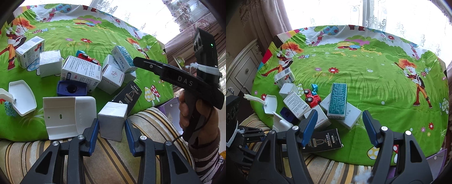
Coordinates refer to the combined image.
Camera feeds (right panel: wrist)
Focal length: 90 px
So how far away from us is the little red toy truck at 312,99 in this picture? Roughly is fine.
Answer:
Around 20 centimetres.
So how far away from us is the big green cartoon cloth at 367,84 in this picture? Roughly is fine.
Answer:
Around 25 centimetres.
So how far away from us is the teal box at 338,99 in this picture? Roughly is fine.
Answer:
Around 16 centimetres.
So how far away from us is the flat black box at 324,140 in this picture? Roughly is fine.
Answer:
Around 14 centimetres.
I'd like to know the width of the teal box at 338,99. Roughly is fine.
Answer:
Around 3 centimetres.
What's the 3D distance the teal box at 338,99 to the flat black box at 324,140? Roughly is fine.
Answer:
Around 8 centimetres.
